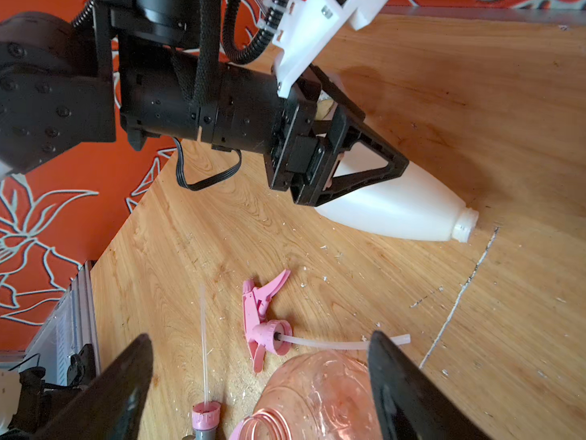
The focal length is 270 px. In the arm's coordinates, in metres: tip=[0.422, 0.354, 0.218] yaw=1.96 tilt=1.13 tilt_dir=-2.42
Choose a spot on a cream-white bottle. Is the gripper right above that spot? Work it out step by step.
Cream-white bottle: at (405, 205)
Where the gripper would land: (392, 364)
Error right in the image ≈ 0.048 m
Error up in the image ≈ 0.097 m
Image right, in the arm's axes = (cos(yaw), sin(yaw)) = (cos(1.96), sin(1.96)) = (-0.379, 0.925)
Image up, in the arm's axes = (-sin(yaw), cos(yaw)) = (-0.925, -0.379)
Move = error right × image right + error up × image up = 0.048 × (-0.379, 0.925) + 0.097 × (-0.925, -0.379) = (-0.108, 0.008) m
New position = tip + move = (0.422, 0.354) + (-0.108, 0.008) = (0.314, 0.362) m
Distance to move = √((-0.108)² + 0.008²) = 0.108 m
Lined up (within 0.02 m)? 0.108 ≥ 0.02, so no
